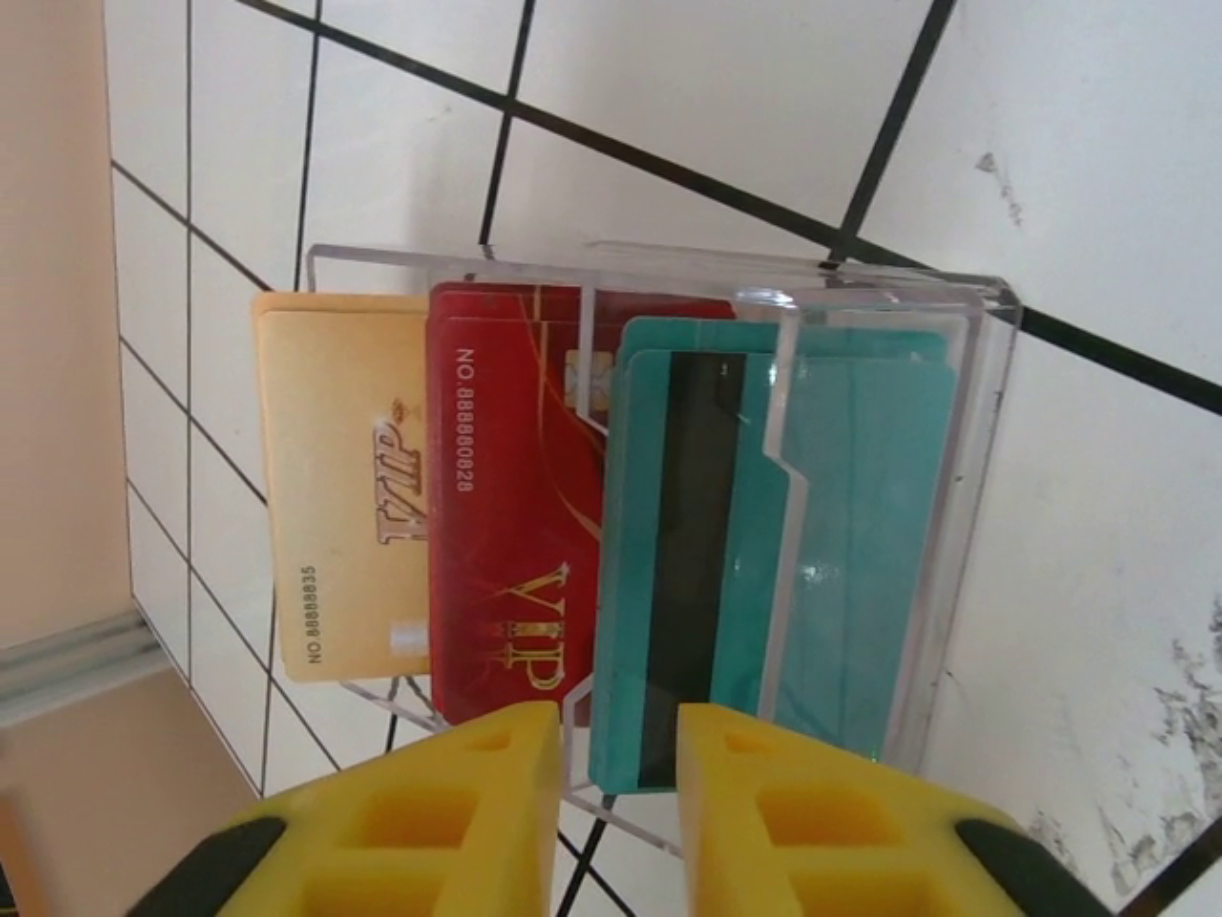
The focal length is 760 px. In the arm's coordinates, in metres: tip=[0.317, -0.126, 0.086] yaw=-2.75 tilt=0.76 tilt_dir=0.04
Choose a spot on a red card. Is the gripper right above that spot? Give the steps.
Red card: at (506, 478)
Where the gripper would land: (805, 616)
Gap right in the image: about -0.048 m
Gap up in the image: about 0.021 m
Image right, in the arm's axes = (cos(yaw), sin(yaw)) = (cos(-2.75), sin(-2.75)) = (-0.924, -0.382)
Image up, in the arm's axes = (-sin(yaw), cos(yaw)) = (0.382, -0.924)
Move = gap right * image right + gap up * image up = -0.048 * (-0.924, -0.382) + 0.021 * (0.382, -0.924) = (0.052, -0.001) m
Target = tip + move = (0.317, -0.126) + (0.052, -0.001) = (0.369, -0.127) m
Length of the move = sqrt(0.052^2 + (-0.001)^2) = 0.052 m
Lined up (within 0.02 m)? 0.052 >= 0.02, so no
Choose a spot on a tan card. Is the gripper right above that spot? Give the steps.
Tan card: at (346, 478)
Where the gripper would land: (805, 616)
Gap right in the image: about -0.084 m
Gap up in the image: about 0.017 m
Image right, in the arm's axes = (cos(yaw), sin(yaw)) = (cos(-2.75), sin(-2.75)) = (-0.924, -0.382)
Image up, in the arm's axes = (-sin(yaw), cos(yaw)) = (0.382, -0.924)
Move = gap right * image right + gap up * image up = -0.084 * (-0.924, -0.382) + 0.017 * (0.382, -0.924) = (0.084, 0.016) m
Target = tip + move = (0.317, -0.126) + (0.084, 0.016) = (0.401, -0.110) m
Length of the move = sqrt(0.084^2 + 0.016^2) = 0.086 m
Lined up (within 0.02 m)? 0.086 >= 0.02, so no
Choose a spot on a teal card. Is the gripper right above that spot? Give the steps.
Teal card: at (841, 518)
Where the gripper would land: (805, 616)
Gap right in the image: about 0.004 m
Gap up in the image: about 0.018 m
Image right, in the arm's axes = (cos(yaw), sin(yaw)) = (cos(-2.75), sin(-2.75)) = (-0.924, -0.382)
Image up, in the arm's axes = (-sin(yaw), cos(yaw)) = (0.382, -0.924)
Move = gap right * image right + gap up * image up = 0.004 * (-0.924, -0.382) + 0.018 * (0.382, -0.924) = (0.003, -0.018) m
Target = tip + move = (0.317, -0.126) + (0.003, -0.018) = (0.320, -0.144) m
Length of the move = sqrt(0.003^2 + (-0.018)^2) = 0.018 m
Lined up (within 0.02 m)? 0.018 < 0.02, so yes
